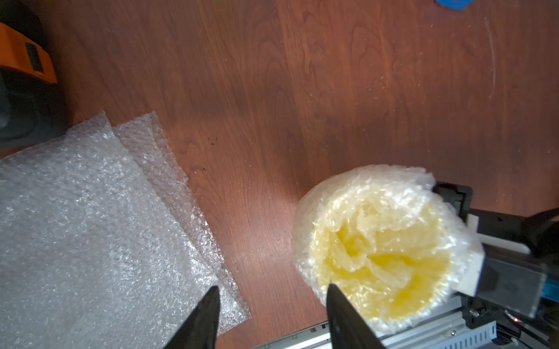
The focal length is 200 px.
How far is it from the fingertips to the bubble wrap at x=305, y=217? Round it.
0.05 m
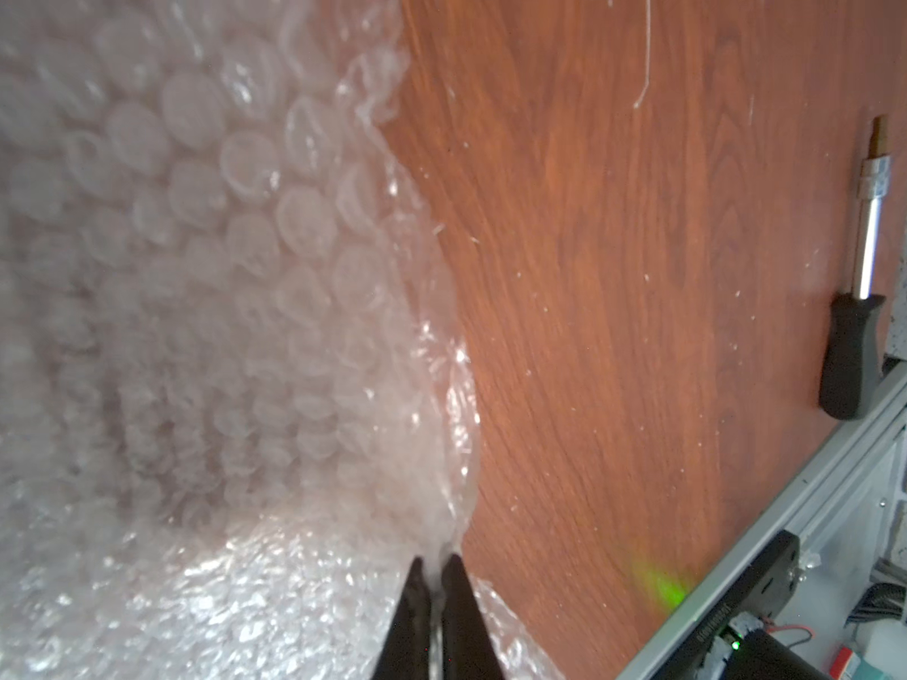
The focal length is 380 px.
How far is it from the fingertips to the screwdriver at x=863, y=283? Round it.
0.33 m
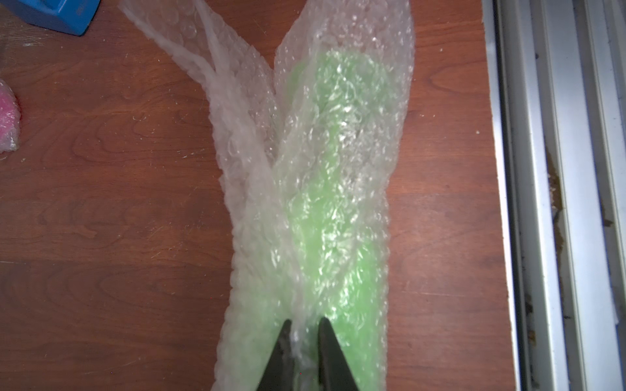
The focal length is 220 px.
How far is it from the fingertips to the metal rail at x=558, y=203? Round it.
0.20 m
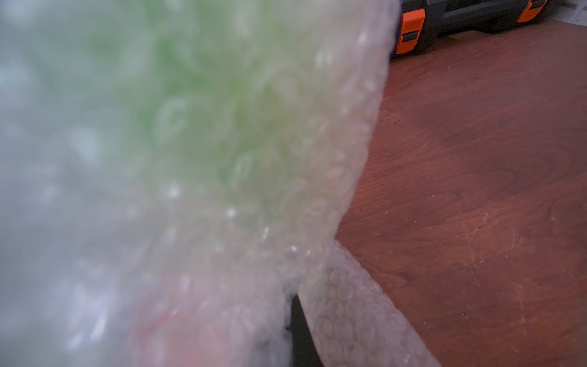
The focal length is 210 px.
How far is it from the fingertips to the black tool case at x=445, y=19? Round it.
0.43 m
